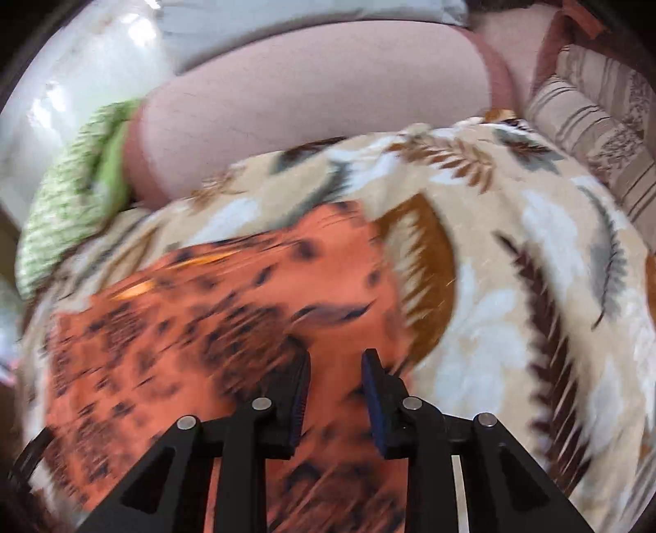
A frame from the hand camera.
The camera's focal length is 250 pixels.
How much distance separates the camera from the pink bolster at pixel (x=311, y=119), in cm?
About 33.2 centimeters
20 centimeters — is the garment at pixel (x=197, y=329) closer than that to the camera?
Yes
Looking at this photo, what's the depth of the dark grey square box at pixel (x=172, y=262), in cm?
Not in this picture
